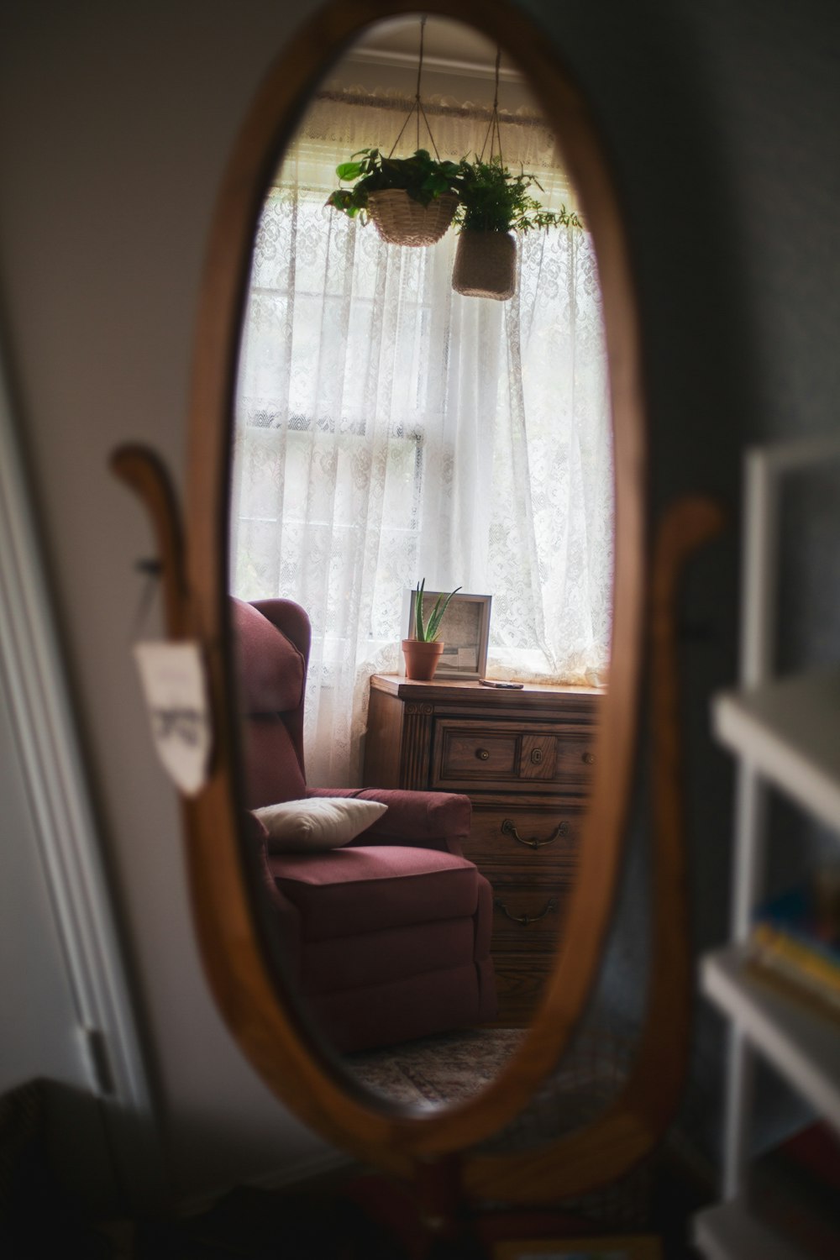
Input: The woven basket planter seen at column 411, row 217 is how far from the camera?
Output: 3.95 m
Input: Which one's further back, the chair seat cushion or pixel column 2, row 680?
Output: The chair seat cushion
Input: What is the distance between the chair seat cushion seen at column 375, row 887 and the white throw pillow seen at column 317, row 821, measured point to point?
Output: 0.23 m
Input: How much extra distance from the camera does the white throw pillow seen at column 317, row 821 have compared with pixel column 231, row 23?
Output: 1.11 m
Input: Which of the two, pixel column 815, row 76 or pixel column 461, row 881, is further from the camera?
Output: Pixel column 461, row 881
